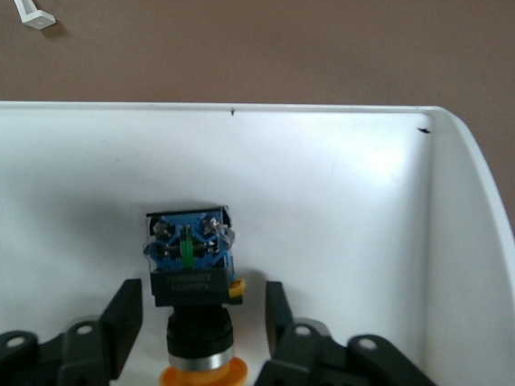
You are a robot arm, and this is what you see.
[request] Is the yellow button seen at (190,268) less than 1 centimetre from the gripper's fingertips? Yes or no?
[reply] no
